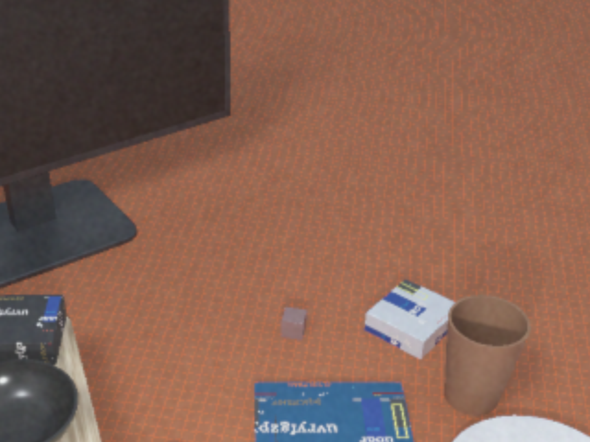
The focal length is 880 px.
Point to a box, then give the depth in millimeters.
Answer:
[17, 328], 830 millimeters

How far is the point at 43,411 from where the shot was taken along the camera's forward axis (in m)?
0.776

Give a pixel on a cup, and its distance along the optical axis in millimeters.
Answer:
(482, 363), 862 millimeters

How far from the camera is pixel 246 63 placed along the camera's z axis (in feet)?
5.277

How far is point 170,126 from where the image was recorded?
3.930 ft

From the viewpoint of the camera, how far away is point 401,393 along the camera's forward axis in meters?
0.923

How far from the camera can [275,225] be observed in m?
1.191

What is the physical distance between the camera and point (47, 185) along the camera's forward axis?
44.66 inches

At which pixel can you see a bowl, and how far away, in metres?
(10, 409), 0.776 metres

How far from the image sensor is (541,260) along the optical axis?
1147mm

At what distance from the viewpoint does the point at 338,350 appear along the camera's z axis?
0.990 metres
